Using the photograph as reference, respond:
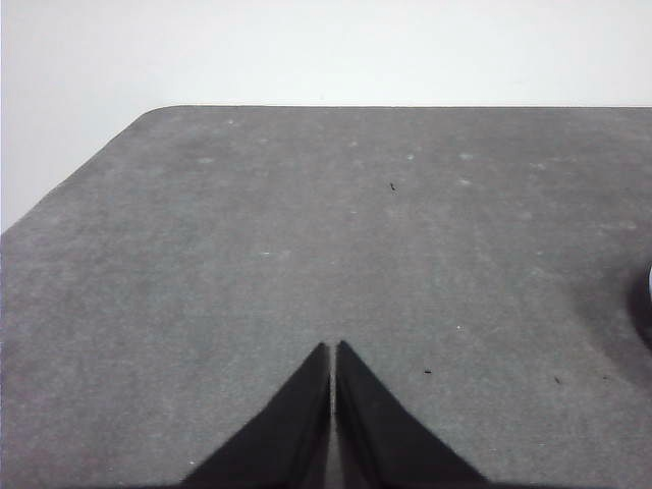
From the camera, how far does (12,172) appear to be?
0.733 m

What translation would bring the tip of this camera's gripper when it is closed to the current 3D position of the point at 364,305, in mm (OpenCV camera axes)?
(20, 12, 194)

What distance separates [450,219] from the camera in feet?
1.362

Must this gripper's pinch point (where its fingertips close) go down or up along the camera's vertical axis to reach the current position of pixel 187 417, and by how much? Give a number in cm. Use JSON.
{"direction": "down", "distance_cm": 6.0}

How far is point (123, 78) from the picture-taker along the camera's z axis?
2.176ft

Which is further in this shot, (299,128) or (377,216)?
(299,128)

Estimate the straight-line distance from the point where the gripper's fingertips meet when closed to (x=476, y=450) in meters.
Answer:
0.144

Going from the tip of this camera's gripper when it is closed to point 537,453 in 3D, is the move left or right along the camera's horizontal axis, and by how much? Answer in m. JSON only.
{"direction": "right", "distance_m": 0.098}

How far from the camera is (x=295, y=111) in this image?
2.211 feet

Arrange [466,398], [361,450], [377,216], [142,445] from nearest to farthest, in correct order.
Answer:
1. [361,450]
2. [142,445]
3. [466,398]
4. [377,216]

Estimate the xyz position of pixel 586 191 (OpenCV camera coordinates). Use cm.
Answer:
(25.1, -5.4, 46.3)

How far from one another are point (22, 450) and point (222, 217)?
0.234 m

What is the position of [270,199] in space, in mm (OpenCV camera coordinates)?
(-61, -44, 446)

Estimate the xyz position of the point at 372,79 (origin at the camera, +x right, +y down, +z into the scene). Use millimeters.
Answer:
(56, -238, 668)

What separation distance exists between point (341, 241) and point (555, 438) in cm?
20.8

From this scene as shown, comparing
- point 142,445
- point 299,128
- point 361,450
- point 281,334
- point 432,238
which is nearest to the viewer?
point 361,450

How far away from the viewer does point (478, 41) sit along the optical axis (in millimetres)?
642

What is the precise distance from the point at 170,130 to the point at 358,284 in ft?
1.308

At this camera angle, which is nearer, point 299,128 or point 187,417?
point 187,417

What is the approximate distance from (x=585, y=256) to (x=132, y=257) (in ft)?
1.166

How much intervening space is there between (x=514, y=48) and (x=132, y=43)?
0.528 meters

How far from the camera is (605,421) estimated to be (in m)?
0.241

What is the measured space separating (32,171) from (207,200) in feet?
1.523

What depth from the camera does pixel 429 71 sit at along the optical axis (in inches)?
26.12

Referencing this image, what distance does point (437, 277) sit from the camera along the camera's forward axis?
344 mm

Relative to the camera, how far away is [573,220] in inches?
16.30

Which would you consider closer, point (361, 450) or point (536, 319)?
point (361, 450)
